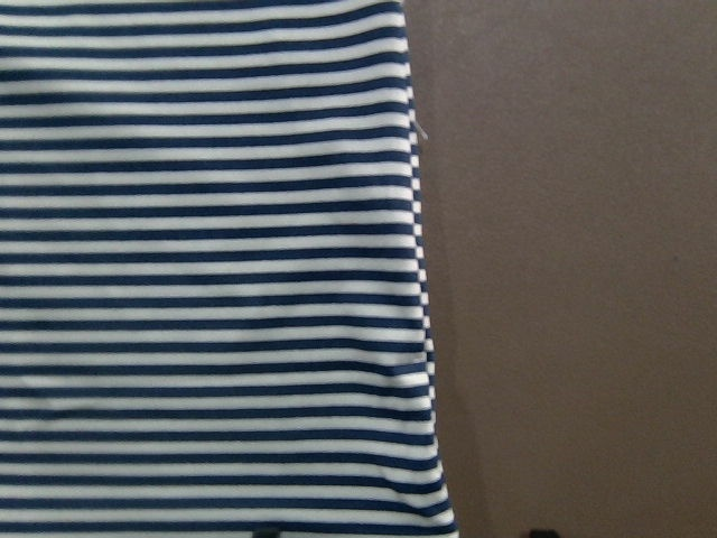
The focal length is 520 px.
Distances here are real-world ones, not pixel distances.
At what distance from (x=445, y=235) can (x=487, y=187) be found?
1.8 centimetres

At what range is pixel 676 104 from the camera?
0.148 metres

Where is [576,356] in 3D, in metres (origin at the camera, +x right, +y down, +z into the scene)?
(0.062, 0.026, 0.149)

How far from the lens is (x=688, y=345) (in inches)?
5.83

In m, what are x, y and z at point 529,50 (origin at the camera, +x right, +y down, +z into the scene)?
(0.048, -0.061, 0.147)

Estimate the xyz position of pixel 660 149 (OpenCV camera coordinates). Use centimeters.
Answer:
(8.6, -3.4, 14.8)

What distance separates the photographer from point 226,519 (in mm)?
143

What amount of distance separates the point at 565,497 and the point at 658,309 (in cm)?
6.0

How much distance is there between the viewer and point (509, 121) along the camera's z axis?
148 millimetres

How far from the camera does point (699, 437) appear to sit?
14.8 cm

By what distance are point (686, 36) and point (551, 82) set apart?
4.1 cm

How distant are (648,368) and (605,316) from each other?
19 mm

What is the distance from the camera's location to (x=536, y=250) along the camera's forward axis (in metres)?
0.149

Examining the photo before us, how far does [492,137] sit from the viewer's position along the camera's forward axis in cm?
14.8

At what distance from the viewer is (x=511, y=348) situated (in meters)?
0.149

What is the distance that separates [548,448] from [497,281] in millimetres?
50

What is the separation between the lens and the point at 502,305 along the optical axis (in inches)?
5.86
